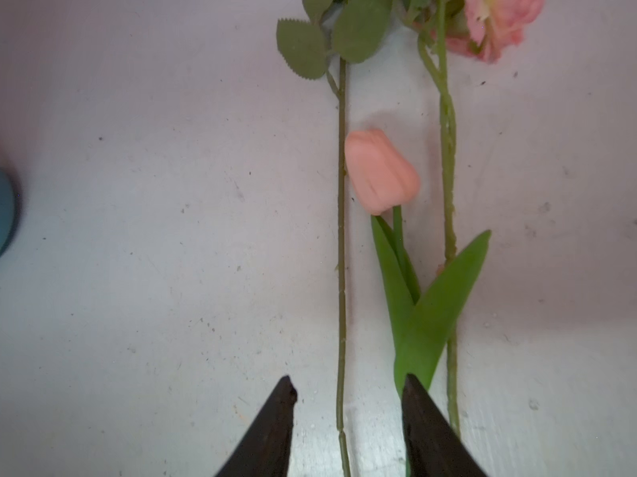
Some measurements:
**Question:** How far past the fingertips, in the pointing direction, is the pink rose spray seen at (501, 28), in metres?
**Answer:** around 0.114m

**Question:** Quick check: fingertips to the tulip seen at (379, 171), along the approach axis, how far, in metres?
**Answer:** around 0.079m

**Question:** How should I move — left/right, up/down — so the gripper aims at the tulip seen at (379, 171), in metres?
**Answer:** right: 0.017m, up: 0.054m

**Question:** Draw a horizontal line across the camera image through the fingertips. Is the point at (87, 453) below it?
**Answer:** yes

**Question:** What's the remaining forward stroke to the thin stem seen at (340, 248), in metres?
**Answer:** around 0.089m

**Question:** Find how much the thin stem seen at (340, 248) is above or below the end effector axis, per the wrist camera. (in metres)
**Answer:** up: 0.006m

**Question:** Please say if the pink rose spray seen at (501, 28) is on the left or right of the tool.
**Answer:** right

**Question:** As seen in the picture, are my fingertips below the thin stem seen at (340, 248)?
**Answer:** yes

